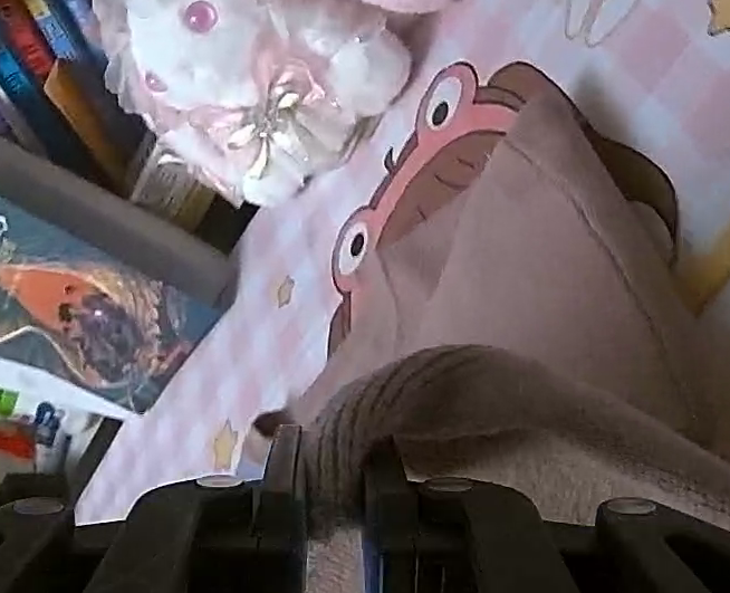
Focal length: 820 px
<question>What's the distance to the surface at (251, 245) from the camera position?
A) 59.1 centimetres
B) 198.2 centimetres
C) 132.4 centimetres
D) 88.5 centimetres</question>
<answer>A) 59.1 centimetres</answer>
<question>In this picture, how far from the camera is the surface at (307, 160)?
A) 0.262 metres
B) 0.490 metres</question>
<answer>B) 0.490 metres</answer>
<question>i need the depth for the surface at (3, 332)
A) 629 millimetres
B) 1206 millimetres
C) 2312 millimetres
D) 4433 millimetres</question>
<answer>A) 629 millimetres</answer>
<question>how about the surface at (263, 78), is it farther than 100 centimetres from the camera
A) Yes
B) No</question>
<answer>B) No</answer>
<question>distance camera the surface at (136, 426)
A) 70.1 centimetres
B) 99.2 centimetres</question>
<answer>A) 70.1 centimetres</answer>
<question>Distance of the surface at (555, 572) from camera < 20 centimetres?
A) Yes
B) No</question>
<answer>A) Yes</answer>
